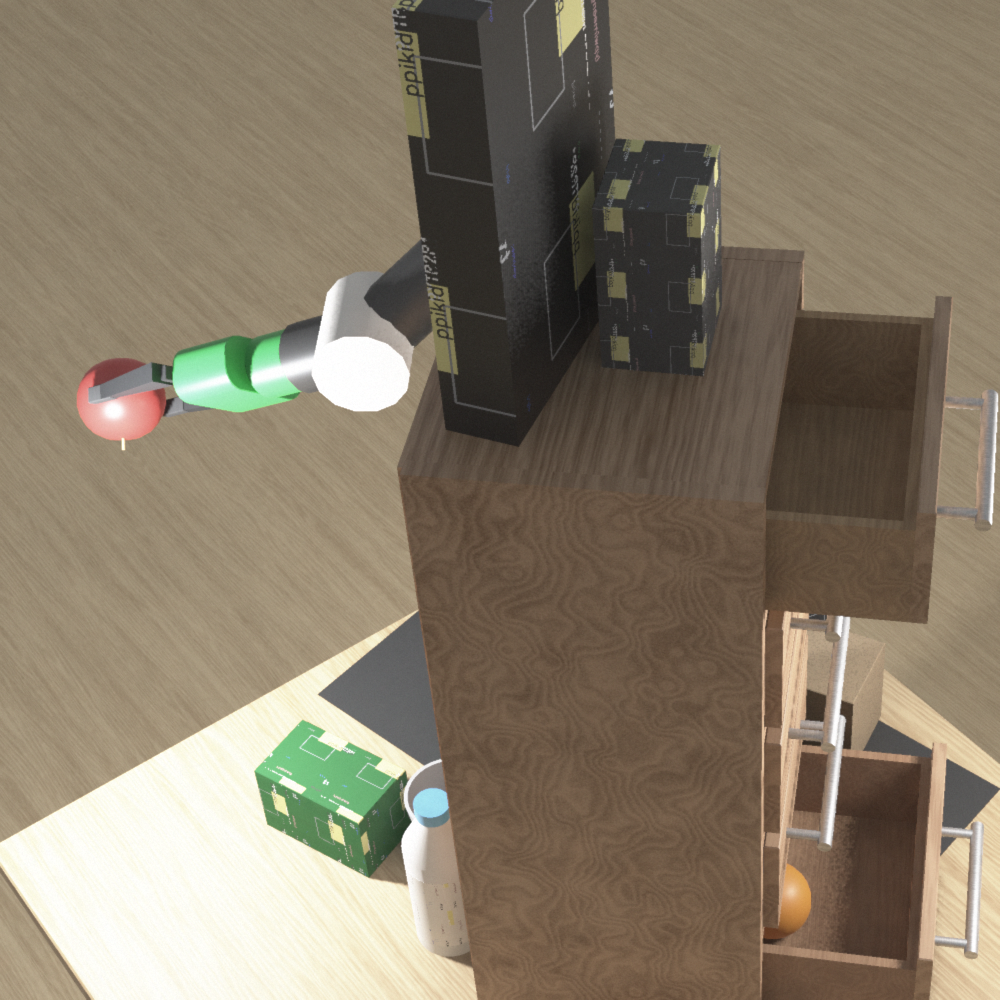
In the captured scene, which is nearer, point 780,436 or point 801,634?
point 780,436

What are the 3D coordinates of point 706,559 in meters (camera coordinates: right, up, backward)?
(0.132, -0.038, -1.351)

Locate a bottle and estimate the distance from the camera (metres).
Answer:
(435, 876), 1.729 metres

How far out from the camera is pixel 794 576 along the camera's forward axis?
4.519 ft

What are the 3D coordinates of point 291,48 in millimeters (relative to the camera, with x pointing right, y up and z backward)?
(-432, 935, -4390)

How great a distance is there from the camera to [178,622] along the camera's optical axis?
3.19 metres

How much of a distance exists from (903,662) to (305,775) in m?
1.37

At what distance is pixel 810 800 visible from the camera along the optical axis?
6.081ft

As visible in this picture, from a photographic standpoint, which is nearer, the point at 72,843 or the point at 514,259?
the point at 514,259

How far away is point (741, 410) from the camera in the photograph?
137.3cm

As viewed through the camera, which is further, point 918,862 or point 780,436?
point 918,862

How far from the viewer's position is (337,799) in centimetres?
184.1

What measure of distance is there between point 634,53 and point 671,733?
2.99 metres

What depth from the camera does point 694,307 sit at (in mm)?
1362

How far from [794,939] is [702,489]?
1.952ft

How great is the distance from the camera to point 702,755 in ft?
4.87

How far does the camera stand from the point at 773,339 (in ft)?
4.67

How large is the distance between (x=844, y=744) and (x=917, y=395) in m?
0.54
